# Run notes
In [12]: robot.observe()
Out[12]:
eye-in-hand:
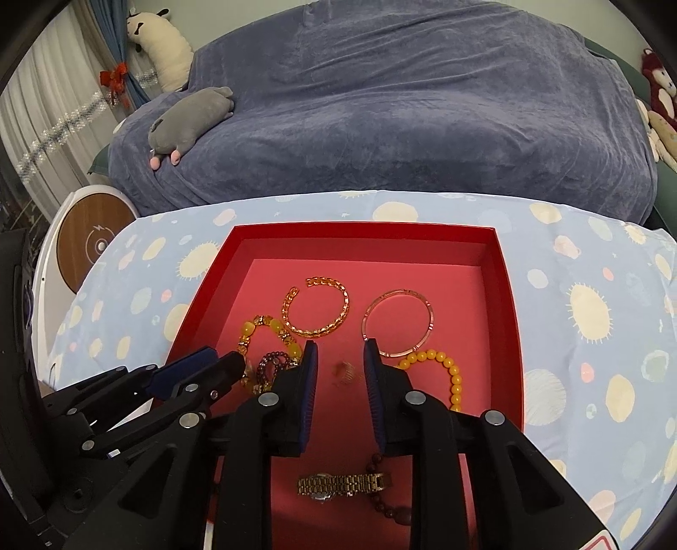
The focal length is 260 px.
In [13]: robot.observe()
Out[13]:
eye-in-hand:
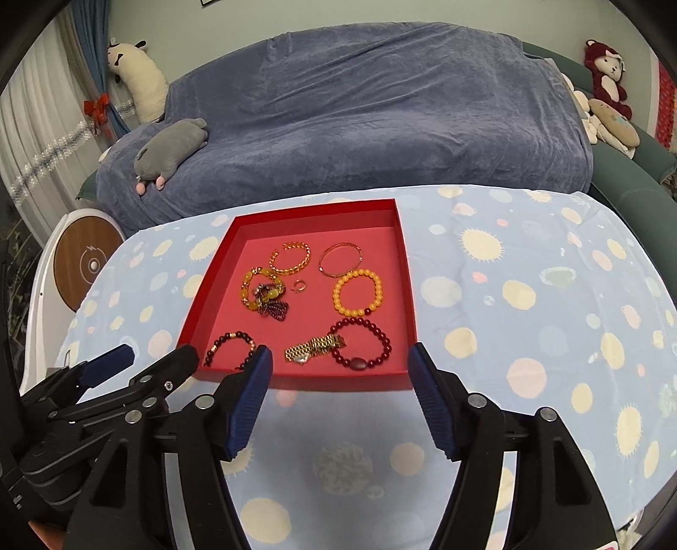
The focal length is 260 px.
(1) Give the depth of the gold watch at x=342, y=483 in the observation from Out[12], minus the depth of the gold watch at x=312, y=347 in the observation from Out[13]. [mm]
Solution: -123
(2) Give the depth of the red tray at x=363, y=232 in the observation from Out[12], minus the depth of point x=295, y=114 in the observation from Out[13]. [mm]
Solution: -772
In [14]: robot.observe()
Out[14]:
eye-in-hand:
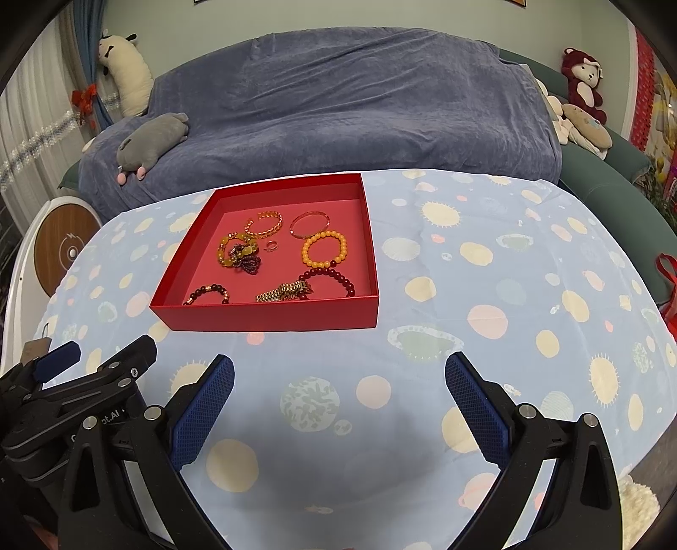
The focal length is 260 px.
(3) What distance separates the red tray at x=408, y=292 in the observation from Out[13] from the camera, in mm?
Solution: 250
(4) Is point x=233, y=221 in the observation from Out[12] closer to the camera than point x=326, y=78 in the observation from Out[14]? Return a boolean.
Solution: True
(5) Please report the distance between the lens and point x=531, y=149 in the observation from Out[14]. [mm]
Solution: 766
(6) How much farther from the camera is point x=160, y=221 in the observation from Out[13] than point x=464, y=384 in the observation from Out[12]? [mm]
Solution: 749
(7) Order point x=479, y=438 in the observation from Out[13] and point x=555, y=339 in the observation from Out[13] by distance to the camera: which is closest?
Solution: point x=479, y=438 in the observation from Out[13]
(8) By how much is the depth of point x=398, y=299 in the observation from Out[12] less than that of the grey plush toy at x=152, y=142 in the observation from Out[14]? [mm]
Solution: 609
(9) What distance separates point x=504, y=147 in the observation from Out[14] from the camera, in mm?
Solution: 774
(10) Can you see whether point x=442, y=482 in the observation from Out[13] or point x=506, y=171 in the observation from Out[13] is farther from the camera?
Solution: point x=506, y=171 in the observation from Out[13]
